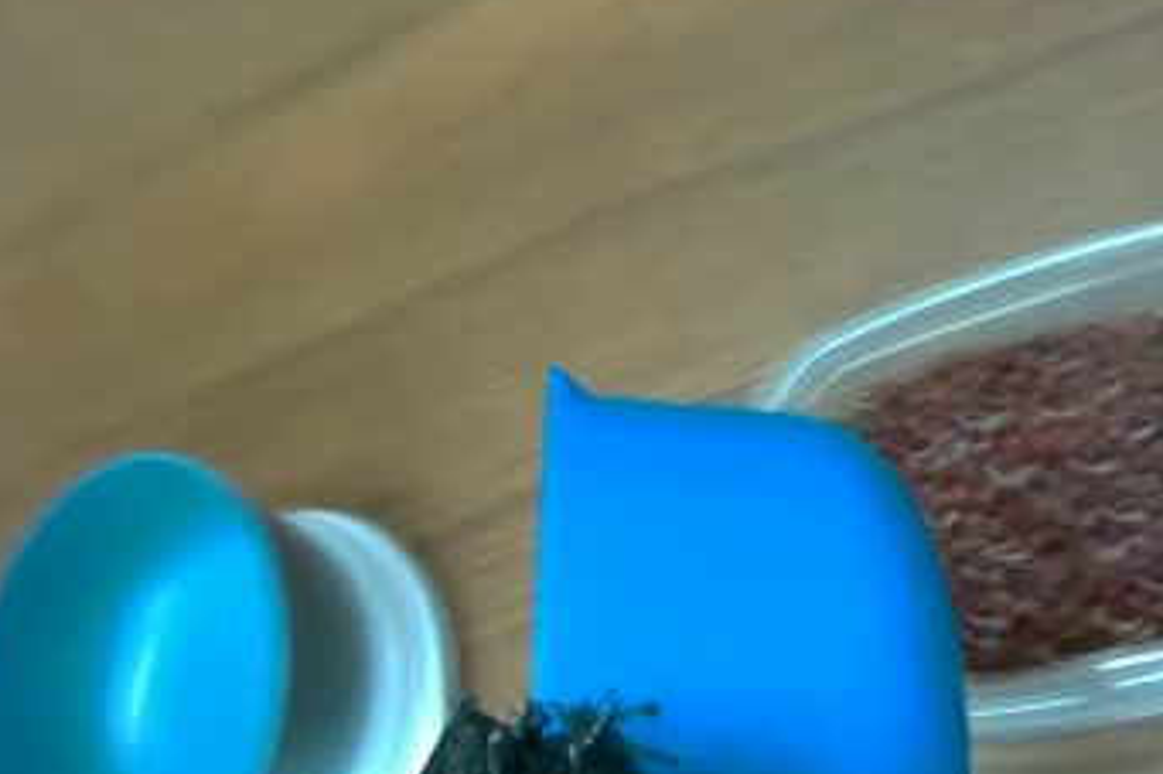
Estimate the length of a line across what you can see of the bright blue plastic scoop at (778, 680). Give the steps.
Actual size ≈ 4.1 cm
Endpoints: (537, 680), (960, 680)
Apparent size = 960 − 537 = 423 px
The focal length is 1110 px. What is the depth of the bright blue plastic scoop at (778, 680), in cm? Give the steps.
Distance from the camera = focal length × actual size / apparent size = 1110 × 4.1 / 423 = 10.8 cm
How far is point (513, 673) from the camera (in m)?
0.423
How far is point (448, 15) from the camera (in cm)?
56.2
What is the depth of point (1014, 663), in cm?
29.5
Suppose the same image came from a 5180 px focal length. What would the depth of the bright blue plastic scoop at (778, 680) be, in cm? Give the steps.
Distance from the camera = focal length × actual size / apparent size = 5180 × 4.1 / 423 = 50.2 cm
